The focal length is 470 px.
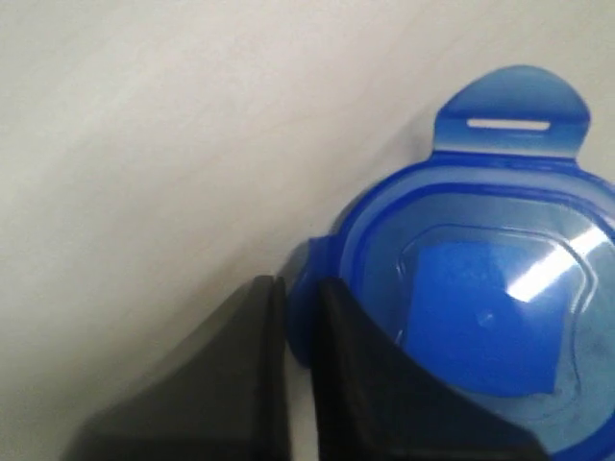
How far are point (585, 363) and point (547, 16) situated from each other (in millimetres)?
94

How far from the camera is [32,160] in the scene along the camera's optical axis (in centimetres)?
10.7

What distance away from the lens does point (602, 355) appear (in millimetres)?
120

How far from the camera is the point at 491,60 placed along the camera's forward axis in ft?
0.43

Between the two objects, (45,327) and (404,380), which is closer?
(404,380)

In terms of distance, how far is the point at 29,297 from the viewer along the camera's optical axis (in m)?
0.11

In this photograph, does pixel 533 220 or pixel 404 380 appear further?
pixel 533 220

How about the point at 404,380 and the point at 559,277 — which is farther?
the point at 559,277

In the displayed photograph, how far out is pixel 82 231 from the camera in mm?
110

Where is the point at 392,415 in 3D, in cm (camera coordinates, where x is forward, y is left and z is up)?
(6.0, -1.1, -2.6)

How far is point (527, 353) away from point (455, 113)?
0.211ft

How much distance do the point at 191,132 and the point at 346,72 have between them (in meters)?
0.04

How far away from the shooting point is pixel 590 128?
0.457 feet

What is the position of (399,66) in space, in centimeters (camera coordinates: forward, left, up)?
(12.5, -2.5, 3.8)

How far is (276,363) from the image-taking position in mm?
76

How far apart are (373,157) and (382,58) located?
0.085 ft

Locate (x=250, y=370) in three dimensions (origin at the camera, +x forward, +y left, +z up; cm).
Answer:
(7.3, 0.9, -2.5)

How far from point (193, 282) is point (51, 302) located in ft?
0.10

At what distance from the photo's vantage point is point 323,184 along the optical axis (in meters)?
0.12

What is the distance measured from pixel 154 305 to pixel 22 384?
33mm

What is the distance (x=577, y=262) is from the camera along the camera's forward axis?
120 millimetres
